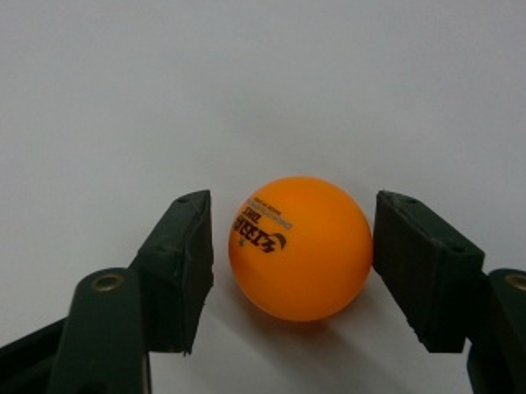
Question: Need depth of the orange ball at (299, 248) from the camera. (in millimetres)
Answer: The depth is 79 millimetres.

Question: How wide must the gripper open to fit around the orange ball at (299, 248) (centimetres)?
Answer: Somewhere near 3.4 centimetres.

